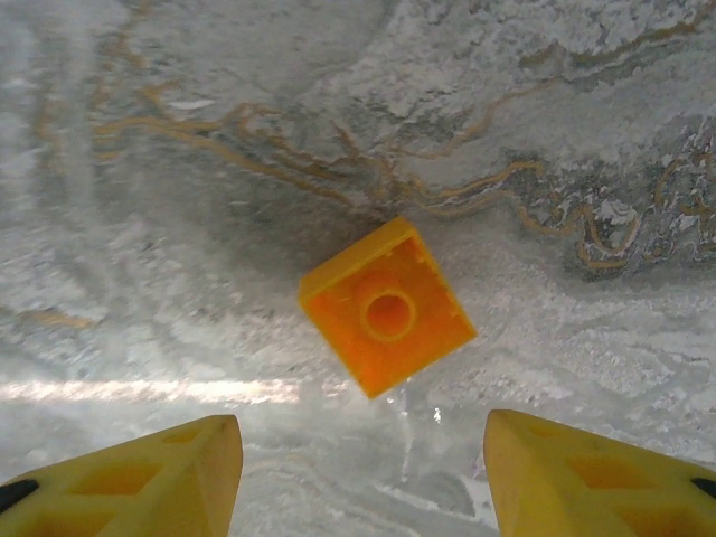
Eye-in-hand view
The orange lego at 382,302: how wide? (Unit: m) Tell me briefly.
Edge to edge, the orange lego at 382,302 spans 0.031 meters.

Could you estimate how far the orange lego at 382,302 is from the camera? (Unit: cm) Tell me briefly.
From where the picture was taken, the orange lego at 382,302 is about 11.0 centimeters away.

